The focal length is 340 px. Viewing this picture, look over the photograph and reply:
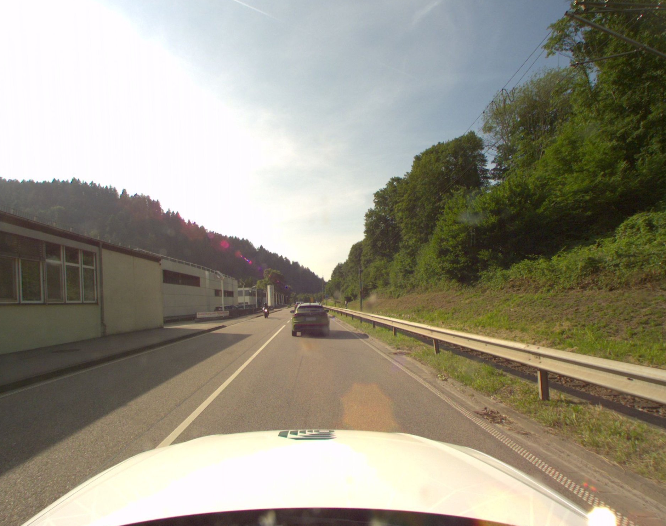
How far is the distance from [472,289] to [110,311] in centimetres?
2803

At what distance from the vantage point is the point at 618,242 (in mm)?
20913

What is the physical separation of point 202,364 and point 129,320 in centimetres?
1044

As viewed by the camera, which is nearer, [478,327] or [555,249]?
[478,327]

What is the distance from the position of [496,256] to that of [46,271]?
29.6 m

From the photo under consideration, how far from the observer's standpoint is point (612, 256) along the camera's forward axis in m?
17.6

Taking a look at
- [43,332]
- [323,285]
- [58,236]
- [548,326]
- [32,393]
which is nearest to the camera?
[32,393]

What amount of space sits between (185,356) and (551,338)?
14754 mm

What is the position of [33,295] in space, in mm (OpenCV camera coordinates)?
(-10206, 1053, 10704)

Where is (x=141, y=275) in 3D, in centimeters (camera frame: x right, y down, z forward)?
(-1048, 70, 1783)

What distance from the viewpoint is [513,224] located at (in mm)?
28845

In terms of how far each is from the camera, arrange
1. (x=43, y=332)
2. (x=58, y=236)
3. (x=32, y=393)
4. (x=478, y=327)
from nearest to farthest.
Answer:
(x=32, y=393), (x=43, y=332), (x=58, y=236), (x=478, y=327)

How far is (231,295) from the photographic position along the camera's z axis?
70.0 meters

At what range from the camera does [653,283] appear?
15.5 meters

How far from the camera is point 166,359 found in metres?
9.19

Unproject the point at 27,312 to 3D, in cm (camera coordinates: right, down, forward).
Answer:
(-987, 153, 1008)

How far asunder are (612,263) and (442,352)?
13.6 meters

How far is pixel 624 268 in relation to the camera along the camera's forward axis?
17.2 metres

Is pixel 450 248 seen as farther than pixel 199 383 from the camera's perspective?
Yes

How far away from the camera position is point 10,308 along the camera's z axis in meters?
9.46

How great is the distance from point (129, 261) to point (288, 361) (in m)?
12.4

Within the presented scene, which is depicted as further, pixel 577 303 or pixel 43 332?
pixel 577 303

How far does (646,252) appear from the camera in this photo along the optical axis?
53.1ft
